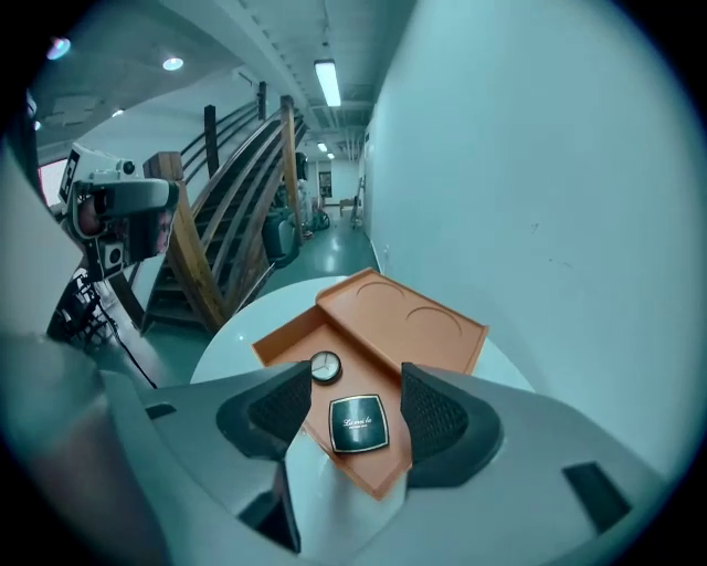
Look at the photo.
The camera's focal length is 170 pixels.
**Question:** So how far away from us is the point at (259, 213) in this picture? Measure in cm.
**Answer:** ~160.8 cm

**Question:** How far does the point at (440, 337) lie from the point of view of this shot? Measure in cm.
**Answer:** ~20.8 cm

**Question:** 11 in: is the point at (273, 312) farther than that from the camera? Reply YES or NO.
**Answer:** YES

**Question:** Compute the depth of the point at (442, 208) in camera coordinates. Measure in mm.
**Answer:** ~543 mm

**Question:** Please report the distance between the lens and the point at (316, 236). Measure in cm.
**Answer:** ~328.1 cm

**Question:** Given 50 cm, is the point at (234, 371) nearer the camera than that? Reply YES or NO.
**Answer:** YES

